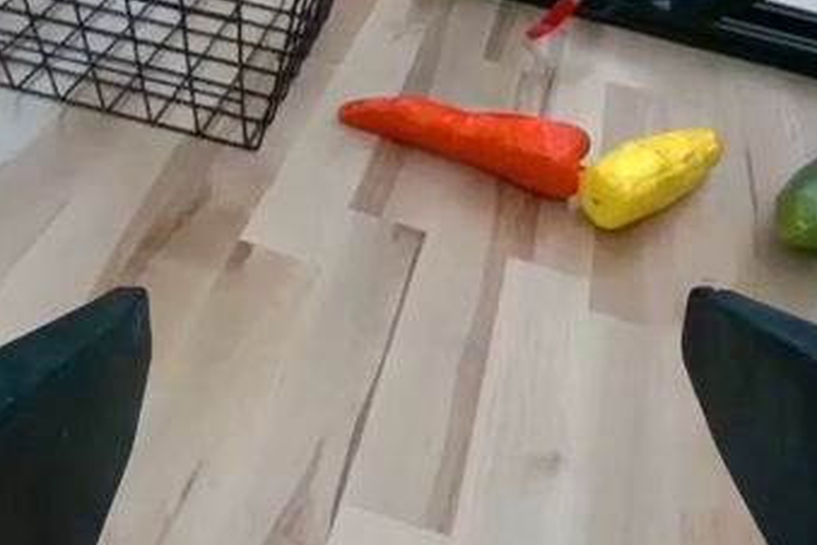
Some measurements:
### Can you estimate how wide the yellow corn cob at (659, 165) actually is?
0.039m.

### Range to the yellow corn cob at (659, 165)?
0.421m.

